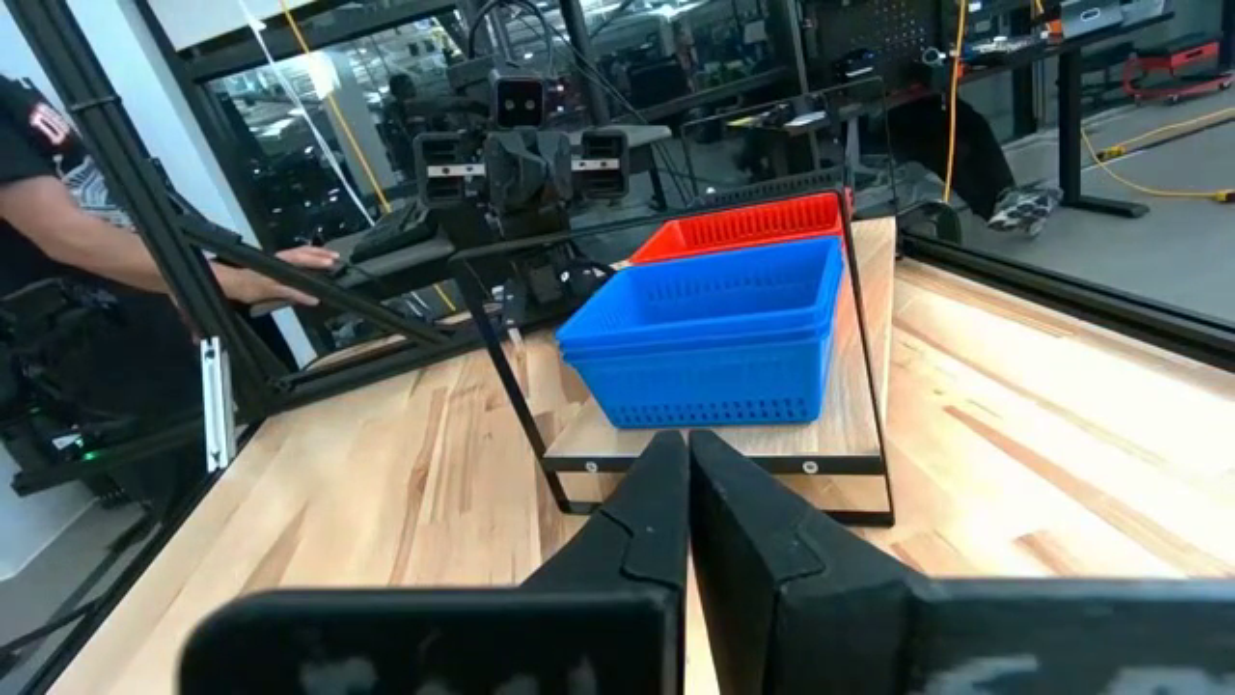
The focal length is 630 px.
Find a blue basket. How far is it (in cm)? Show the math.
Position in the image: (697, 369)
Endpoints: (572, 366), (830, 327)
Size in pixels = √((830 - 572)² + (366 - 327)²) = 261 px
True size ≈ 14.3 cm
Distance from the camera = focal length · true size / size in pixels = 630 · 14.3 / 261 = 34.5 cm
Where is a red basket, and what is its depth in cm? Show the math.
Position in the image: (799, 219)
Endpoints: (646, 241), (841, 212)
Size in pixels = √((841 - 646)² + (241 - 212)²) = 197 px
True size ≈ 15.7 cm
Distance from the camera = focal length · true size / size in pixels = 630 · 15.7 / 197 = 50.2 cm
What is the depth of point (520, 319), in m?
0.734
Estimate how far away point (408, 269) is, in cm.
109.2
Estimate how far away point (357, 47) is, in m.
3.343
